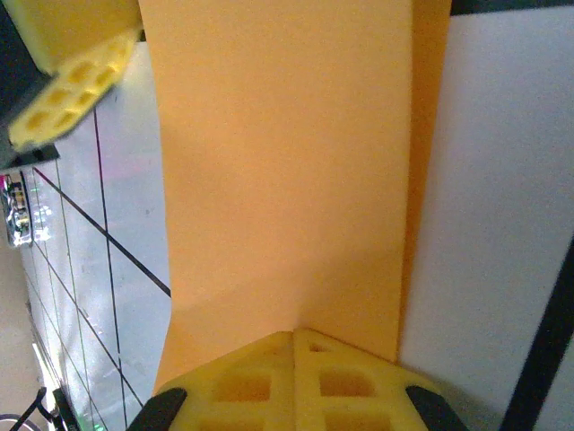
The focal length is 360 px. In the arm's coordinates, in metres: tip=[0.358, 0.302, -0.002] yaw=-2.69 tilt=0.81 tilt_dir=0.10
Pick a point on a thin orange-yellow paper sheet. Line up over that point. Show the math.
Thin orange-yellow paper sheet: at (283, 96)
Where the gripper would land: (296, 348)
Error right in the image ~ 0.001 m
Error up in the image ~ 0.063 m
Image right, in the arm's axes = (cos(yaw), sin(yaw)) = (cos(-2.69), sin(-2.69)) = (-0.900, -0.436)
Image up, in the arm's axes = (-sin(yaw), cos(yaw)) = (0.436, -0.900)
Move = error right * image right + error up * image up = 0.001 * (-0.900, -0.436) + 0.063 * (0.436, -0.900) = (0.027, -0.057) m
New position = tip + move = (0.358, 0.302) + (0.027, -0.057) = (0.385, 0.245) m
Distance to move = sqrt(0.027**2 + (-0.057)**2) = 0.063 m
Lined up before the move (within 0.02 m)? 0.063 >= 0.02, so no
